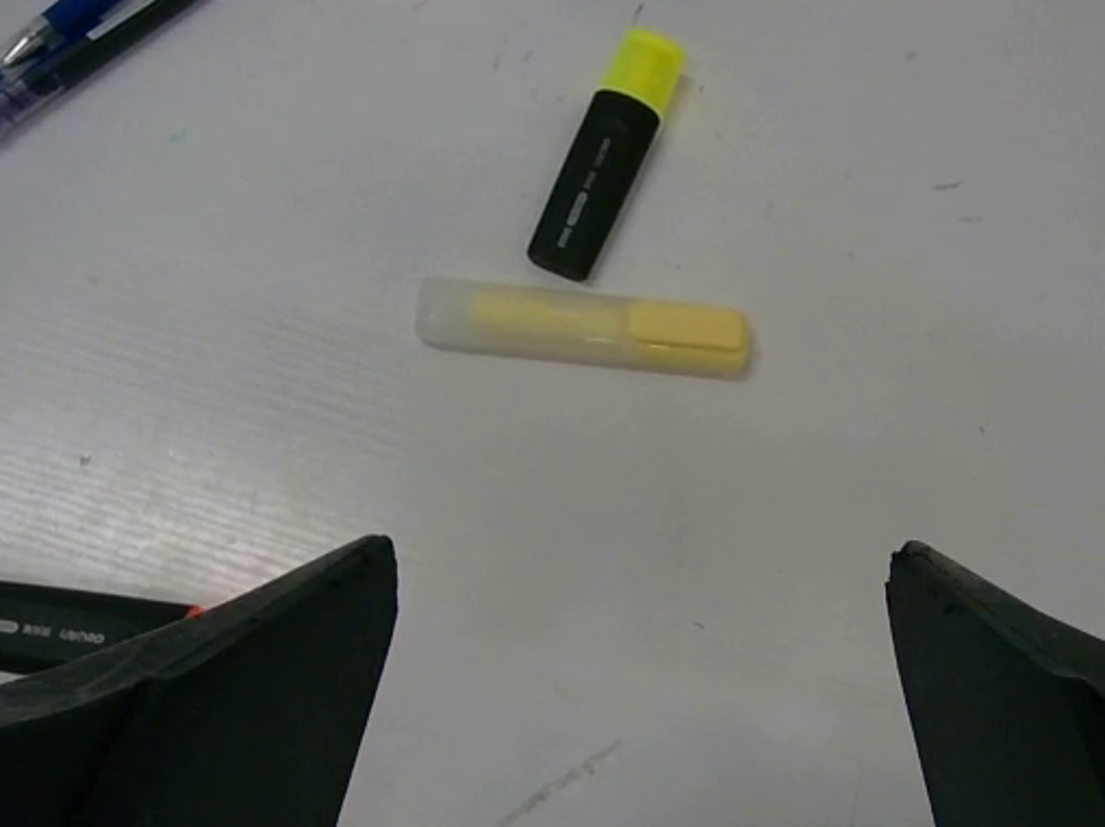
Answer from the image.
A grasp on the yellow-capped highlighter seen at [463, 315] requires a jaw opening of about 2.4 cm.
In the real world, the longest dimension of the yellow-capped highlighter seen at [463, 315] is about 11.7 cm.
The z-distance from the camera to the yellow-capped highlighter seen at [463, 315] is 29.8 cm.
